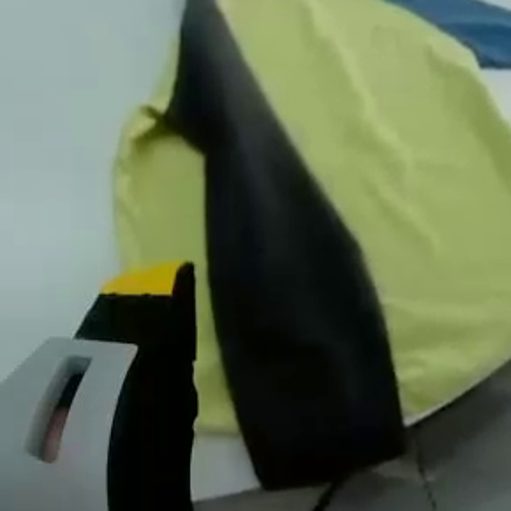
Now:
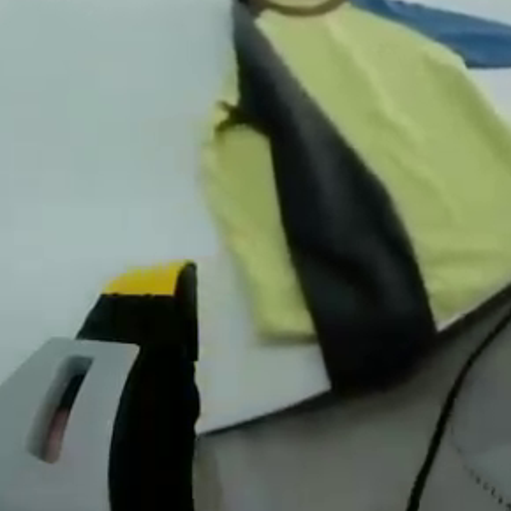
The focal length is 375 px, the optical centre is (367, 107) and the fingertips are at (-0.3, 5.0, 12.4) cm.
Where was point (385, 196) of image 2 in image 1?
[349, 244]
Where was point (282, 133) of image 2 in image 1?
[220, 150]
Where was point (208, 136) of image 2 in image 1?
[123, 151]
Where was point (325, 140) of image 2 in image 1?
[273, 161]
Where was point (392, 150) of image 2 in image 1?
[368, 178]
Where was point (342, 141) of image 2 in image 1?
[297, 164]
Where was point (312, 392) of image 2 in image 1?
[239, 489]
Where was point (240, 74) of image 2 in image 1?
[179, 68]
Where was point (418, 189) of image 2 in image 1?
[397, 234]
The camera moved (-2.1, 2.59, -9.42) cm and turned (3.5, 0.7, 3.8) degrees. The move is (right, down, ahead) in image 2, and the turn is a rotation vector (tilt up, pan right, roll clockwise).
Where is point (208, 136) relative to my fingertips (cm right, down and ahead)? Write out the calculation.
In image 1: (123, 151)
Lens distortion: too large to triangulate
Estimated depth ≈ 29.1 cm
Right of the camera ≈ -13.2 cm
Down from the camera ≈ 2.4 cm
From the fingertips = (right, down, depth) − fingertips = (-13.2, 2.4, 29.1) − (-0.3, 5.0, 12.4) = (-12.9, -2.6, 16.7) cm
Would the fingertips close on that exact spot? no
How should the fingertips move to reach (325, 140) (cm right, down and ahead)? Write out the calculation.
In image 1: (273, 161)
Lens distortion: small
Corrected for the turn = (273, 161) rotated by (-3.5, -0.7, -3.8) degrees = (272, 191)
Parallax in x = 272 − 325 = -53 px
Pixels from centre = 272 − 367 = -95 px
Depth = (focal length × move right − pixels from centre × move ahead) / parallax = (375 × (-2.1) − (-95) × (-9.42)) / (-53) = (-787.5 − 894.9) / (-53) = -1682.4 / (-53) = 31.7 cm
Right of the camera = (x − centre x) × depth / focal length = (325 − 367) × 31.7 / 375 = -3.6 cm
Down from the camera = (y − centre y) × depth / focal length = (140 − 107) × 31.7 / 375 = 2.8 cm
From the fingertips = (right, down, depth) − fingertips = (-3.6, 2.8, 31.7) − (-0.3, 5.0, 12.4) = (-3.3, -2.2, 19.3) cm
Would the fingertips close on that exact spot? no
